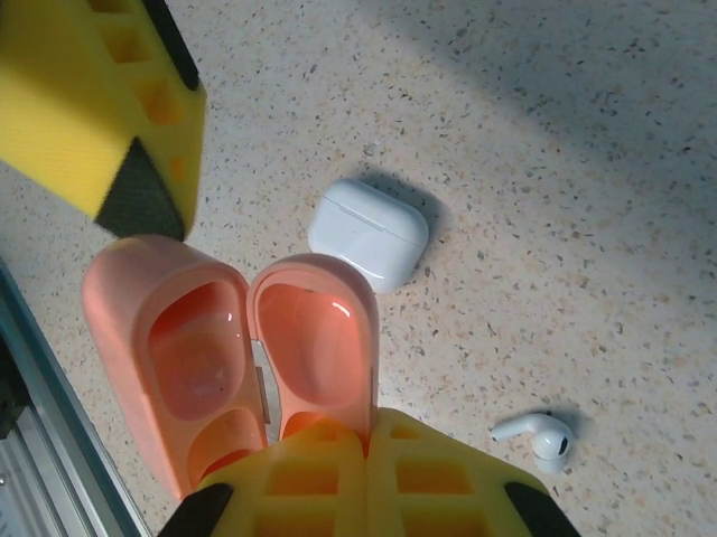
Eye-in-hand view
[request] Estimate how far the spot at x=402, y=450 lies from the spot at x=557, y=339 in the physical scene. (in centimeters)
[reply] 13.7 centimeters
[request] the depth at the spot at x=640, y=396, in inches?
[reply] 6.8 inches
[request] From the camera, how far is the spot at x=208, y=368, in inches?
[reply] 3.4 inches
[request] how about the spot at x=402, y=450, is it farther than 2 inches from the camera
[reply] Yep
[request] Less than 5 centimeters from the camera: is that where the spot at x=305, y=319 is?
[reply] Nope
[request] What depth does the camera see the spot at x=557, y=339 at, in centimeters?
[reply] 18.6 centimeters
